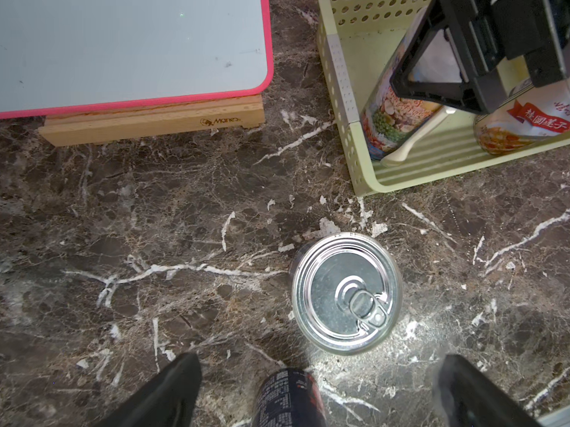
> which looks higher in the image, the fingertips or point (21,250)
Point (21,250) is higher in the image.
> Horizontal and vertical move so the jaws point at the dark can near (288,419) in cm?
Jog 2.4 cm to the left and 13.0 cm down.
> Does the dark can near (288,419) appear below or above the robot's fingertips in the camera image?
In the camera image, the dark can near (288,419) is below the robot's fingertips.
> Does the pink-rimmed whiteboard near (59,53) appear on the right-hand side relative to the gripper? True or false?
False
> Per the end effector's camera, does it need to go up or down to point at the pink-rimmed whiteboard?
Nudge it up.
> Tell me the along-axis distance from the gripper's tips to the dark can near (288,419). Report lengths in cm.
5.1 cm more.
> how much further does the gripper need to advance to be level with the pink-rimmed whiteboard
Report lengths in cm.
Roughly 15.7 cm ahead of the tips.
